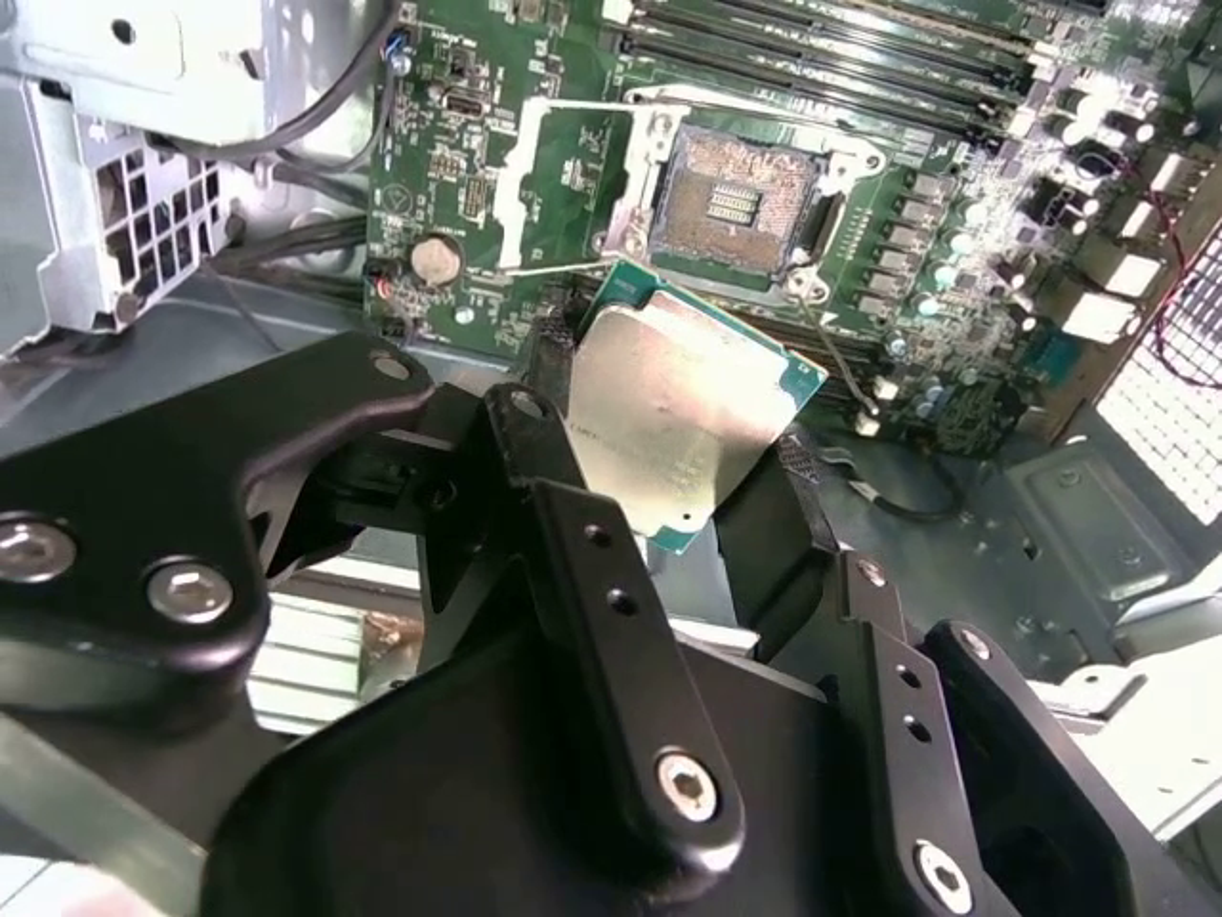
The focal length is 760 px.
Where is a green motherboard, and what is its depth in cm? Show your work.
Position in the image: (919, 186)
Opposite edges: (371, 227), (1165, 227)
Size in the image = 1165 - 371 = 794 px
Actual size ≈ 31.2 cm
Depth = focal length * actual size / size in the image = 760 * 31.2 / 794 = 29.9 cm
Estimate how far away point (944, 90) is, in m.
0.273
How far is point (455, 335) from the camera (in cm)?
34.0
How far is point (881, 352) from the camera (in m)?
0.333
